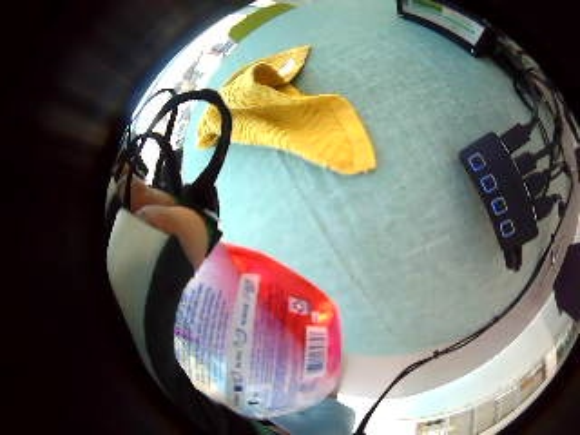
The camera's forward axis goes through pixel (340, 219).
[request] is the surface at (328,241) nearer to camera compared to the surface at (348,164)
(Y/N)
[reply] N
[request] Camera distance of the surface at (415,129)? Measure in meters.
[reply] approximately 0.10 m
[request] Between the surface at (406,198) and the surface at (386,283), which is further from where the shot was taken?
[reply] the surface at (386,283)
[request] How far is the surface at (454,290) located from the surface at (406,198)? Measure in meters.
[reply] approximately 0.12 m
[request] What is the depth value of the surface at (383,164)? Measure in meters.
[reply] approximately 0.12 m
